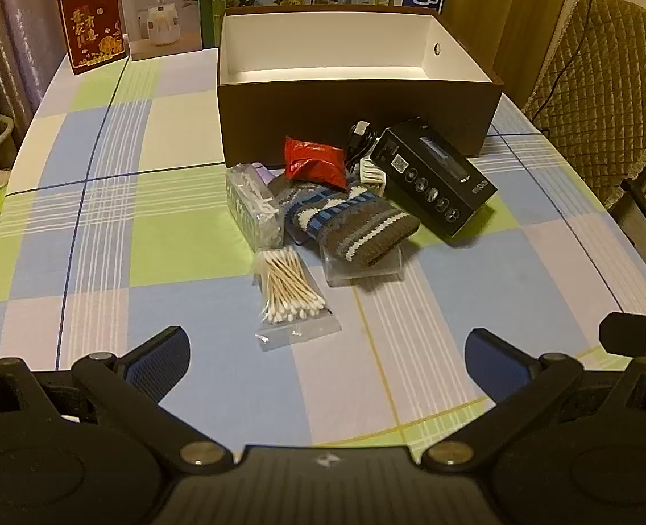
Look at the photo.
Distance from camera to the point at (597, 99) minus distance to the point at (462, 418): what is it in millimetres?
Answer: 508 millimetres.
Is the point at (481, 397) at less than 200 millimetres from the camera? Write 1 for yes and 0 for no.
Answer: 0
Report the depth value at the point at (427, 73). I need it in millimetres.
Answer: 664 millimetres.
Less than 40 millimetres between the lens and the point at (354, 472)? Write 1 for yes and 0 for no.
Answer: 0
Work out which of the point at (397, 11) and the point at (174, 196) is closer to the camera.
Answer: The point at (174, 196).
